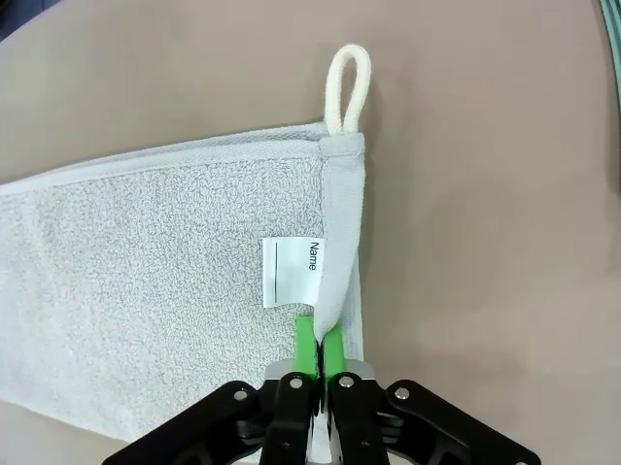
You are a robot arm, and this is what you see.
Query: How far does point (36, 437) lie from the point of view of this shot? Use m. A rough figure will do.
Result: 0.24
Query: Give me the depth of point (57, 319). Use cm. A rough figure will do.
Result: 18
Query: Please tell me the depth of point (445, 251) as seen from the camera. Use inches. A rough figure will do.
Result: 6
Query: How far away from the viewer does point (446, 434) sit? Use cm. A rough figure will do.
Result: 7
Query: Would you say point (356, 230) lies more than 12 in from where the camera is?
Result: No
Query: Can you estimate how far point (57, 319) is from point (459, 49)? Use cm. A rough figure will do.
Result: 27
